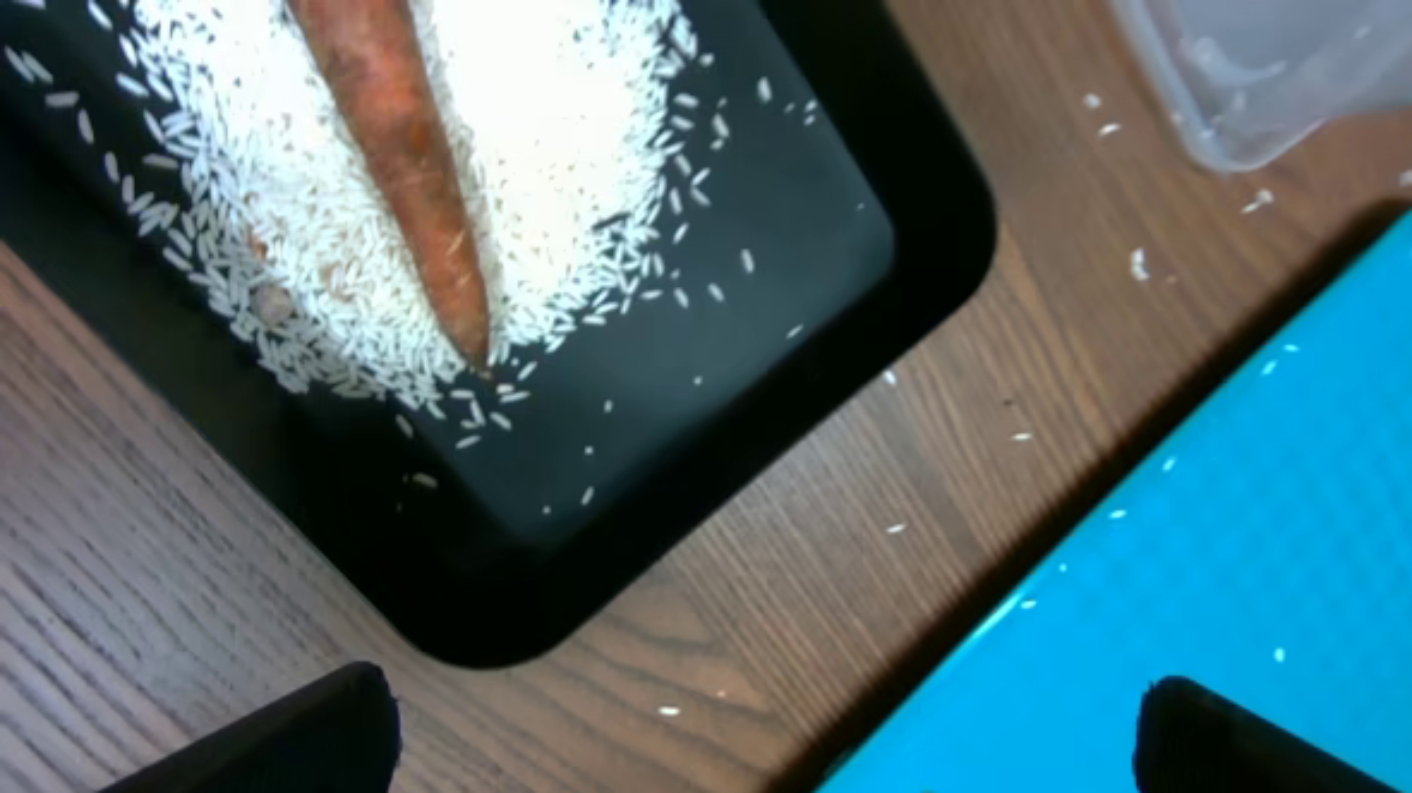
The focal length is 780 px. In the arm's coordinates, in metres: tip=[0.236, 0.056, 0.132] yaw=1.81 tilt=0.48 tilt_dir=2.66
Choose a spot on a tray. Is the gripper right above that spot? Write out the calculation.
Tray: at (679, 394)
Spot straight below the gripper: (607, 503)
Gap right in the image ≈ 0.021 m
Gap up in the image ≈ 0.032 m
Image right, in the arm's axes = (cos(yaw), sin(yaw)) = (cos(1.81), sin(1.81)) = (-0.237, 0.972)
Image up, in the arm's axes = (-sin(yaw), cos(yaw)) = (-0.972, -0.237)
Move = gap right × image right + gap up × image up = 0.021 × (-0.237, 0.972) + 0.032 × (-0.972, -0.237) = (-0.036, 0.013) m
New position = tip + move = (0.236, 0.056) + (-0.036, 0.013) = (0.200, 0.069) m
Length of the move = √((-0.036)² + 0.013²) = 0.038 m
Lined up (within 0.02 m)? 0.038 ≥ 0.02, so no
